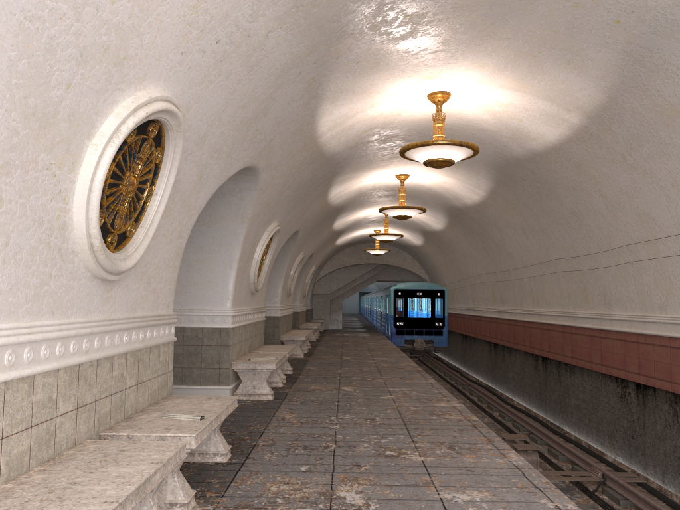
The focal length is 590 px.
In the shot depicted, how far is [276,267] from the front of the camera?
1392cm

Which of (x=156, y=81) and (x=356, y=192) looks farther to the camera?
(x=356, y=192)

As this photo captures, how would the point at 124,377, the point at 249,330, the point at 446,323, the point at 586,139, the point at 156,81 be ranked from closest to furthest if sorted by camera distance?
the point at 156,81, the point at 124,377, the point at 586,139, the point at 249,330, the point at 446,323

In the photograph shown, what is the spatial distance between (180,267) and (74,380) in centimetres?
473

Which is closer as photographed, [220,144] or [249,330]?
[220,144]

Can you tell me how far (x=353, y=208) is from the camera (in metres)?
15.6

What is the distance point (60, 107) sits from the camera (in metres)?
2.76

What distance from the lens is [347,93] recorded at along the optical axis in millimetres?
6736

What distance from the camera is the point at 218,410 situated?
4.51 metres

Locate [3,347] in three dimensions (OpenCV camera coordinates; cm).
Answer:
(-152, 42, 266)

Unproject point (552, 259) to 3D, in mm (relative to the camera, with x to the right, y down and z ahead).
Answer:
(3967, 93, 11010)

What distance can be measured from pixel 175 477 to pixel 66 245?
164cm

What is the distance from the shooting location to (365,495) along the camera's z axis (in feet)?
13.6

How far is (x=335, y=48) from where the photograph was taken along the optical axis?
539cm

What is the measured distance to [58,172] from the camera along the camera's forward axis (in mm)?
2938

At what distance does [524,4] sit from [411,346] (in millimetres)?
18769

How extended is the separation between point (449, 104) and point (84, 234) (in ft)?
19.0

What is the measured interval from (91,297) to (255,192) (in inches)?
157

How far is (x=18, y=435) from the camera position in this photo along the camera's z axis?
2794mm

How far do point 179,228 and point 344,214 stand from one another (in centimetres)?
1100

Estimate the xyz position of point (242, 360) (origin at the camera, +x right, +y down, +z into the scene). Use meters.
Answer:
(-1.38, 1.48, 8.30)

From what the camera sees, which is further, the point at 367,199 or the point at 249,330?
the point at 367,199

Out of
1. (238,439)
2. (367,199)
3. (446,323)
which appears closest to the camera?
(238,439)
